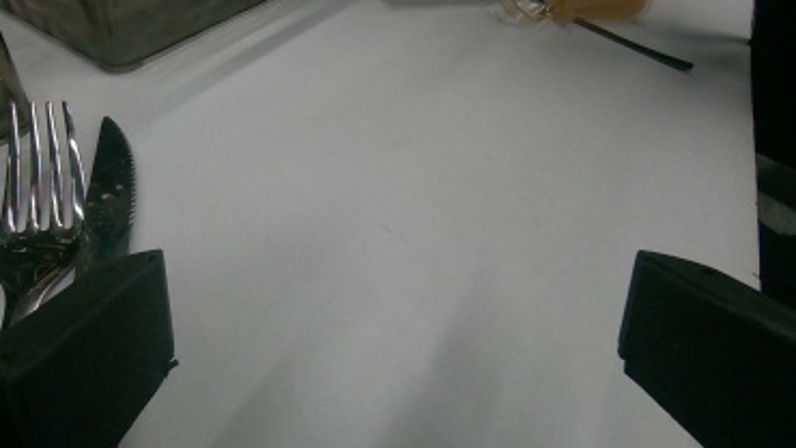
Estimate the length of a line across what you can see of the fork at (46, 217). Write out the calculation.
Real size ~ 2.4 cm
Edge pixels: (3, 212), (82, 222)
Size in the image = sqrt((82 - 3)**2 + (222 - 212)**2) = 80 px
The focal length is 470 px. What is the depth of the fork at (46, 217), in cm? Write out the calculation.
Distance from the camera = focal length * real size / size in the image = 470 * 2.4 / 80 = 14.1 cm
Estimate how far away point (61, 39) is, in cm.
20.1
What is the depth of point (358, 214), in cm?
17.3
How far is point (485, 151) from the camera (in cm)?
20.9
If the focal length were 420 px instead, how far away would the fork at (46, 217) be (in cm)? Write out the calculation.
Distance from the camera = focal length * real size / size in the image = 420 * 2.4 / 80 = 12.6 cm
